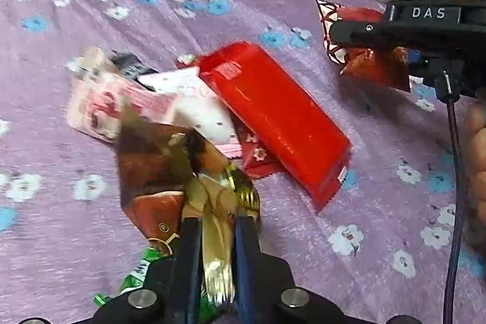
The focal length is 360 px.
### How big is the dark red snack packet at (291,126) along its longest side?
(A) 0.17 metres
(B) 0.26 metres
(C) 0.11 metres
(C)

